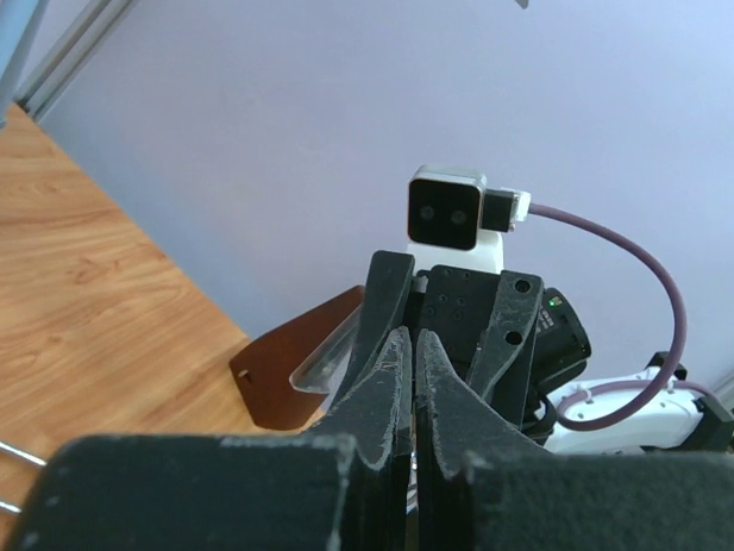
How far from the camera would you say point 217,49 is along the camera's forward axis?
2.491 feet

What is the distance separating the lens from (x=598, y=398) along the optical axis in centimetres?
41.4

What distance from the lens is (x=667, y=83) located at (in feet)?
2.179

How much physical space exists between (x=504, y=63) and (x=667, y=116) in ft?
0.780

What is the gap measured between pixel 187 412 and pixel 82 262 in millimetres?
213

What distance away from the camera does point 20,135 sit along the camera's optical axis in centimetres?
70.8

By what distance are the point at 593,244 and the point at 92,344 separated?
63.6 centimetres

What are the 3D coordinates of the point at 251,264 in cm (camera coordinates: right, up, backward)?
(-17.4, 1.6, -81.0)

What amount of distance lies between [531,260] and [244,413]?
1.454ft

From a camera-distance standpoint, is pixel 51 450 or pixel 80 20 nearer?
pixel 51 450

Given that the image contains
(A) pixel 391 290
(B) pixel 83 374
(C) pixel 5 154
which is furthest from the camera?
(C) pixel 5 154

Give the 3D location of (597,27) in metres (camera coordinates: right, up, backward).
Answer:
(0.312, 0.335, -0.666)

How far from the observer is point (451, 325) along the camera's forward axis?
0.265 metres

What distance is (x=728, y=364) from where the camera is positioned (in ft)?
2.371

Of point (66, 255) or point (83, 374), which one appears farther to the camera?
point (66, 255)

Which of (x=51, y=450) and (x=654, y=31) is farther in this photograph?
(x=654, y=31)

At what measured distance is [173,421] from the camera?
53.9cm

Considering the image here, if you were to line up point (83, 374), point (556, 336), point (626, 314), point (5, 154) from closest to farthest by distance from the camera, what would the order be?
point (556, 336), point (83, 374), point (5, 154), point (626, 314)

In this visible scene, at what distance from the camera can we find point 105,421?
0.478m

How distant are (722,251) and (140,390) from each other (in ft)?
2.533

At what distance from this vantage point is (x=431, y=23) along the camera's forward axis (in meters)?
0.704

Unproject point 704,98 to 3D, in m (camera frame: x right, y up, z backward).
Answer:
(0.463, 0.244, -0.659)

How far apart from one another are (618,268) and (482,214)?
0.530m
